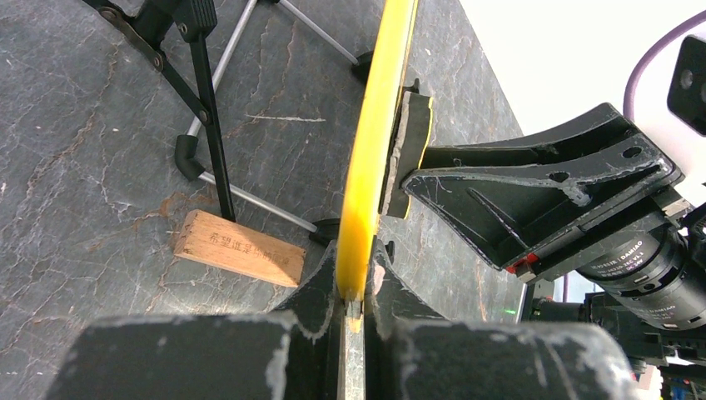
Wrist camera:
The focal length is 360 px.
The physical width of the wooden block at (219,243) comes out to 25 millimeters.
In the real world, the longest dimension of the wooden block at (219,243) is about 75 millimeters.
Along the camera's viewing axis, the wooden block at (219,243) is 195 millimeters out.
